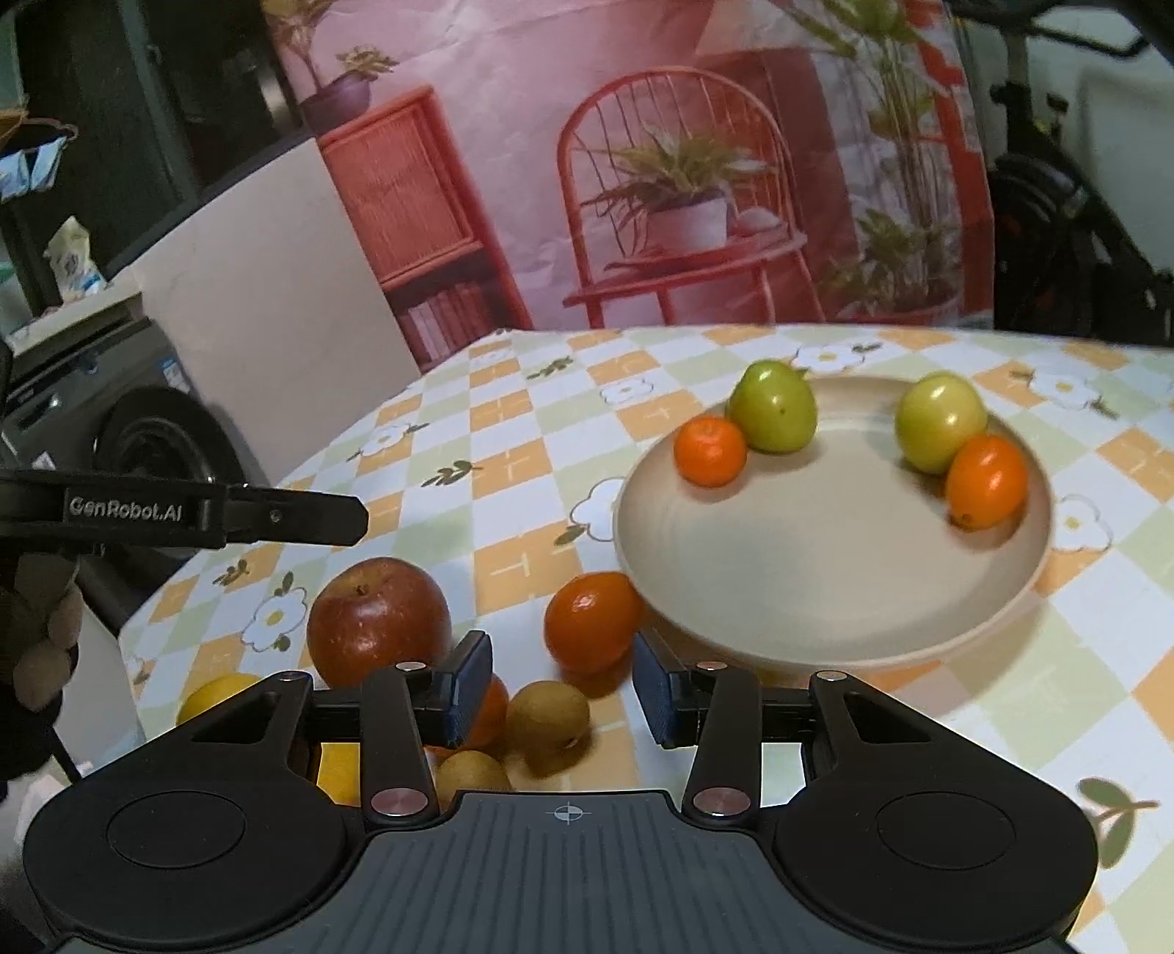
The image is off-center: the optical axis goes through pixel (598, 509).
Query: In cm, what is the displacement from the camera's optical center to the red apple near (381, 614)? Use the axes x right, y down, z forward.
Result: [-6.8, 3.8, 19.7]
